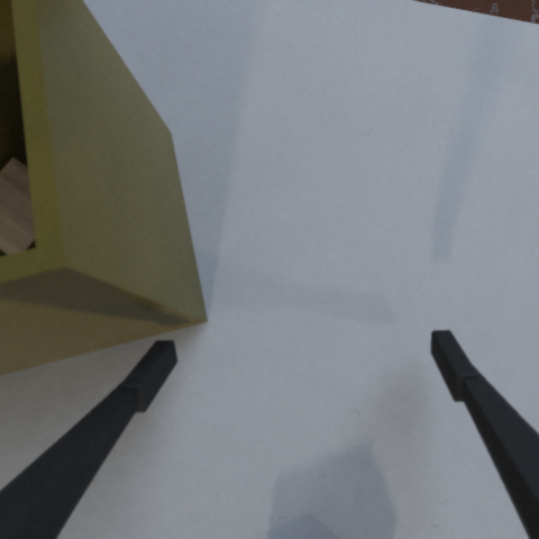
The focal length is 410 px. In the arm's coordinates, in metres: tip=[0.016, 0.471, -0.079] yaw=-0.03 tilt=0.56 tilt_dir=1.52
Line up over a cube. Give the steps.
Cube: at (5, 210)
Where the gripper would land: (305, 349)
Offset right in the image ≈ -0.095 m
Offset up in the image ≈ 0.046 m
Image right, in the arm's axes = (cos(yaw), sin(yaw)) = (cos(-0.03), sin(-0.03)) = (1.000, -0.030)
Image up, in the arm's axes = (-sin(yaw), cos(yaw)) = (0.030, 1.000)
Move = offset right * image right + offset up * image up = -0.095 * (1.000, -0.030) + 0.046 * (0.030, 1.000) = (-0.094, 0.049) m
New position = tip + move = (0.016, 0.471) + (-0.094, 0.049) = (-0.078, 0.520) m
Length of the move = sqrt((-0.094)^2 + 0.049^2) = 0.106 m
Lined up before the move (within 0.02 m)? 0.106 >= 0.02, so no
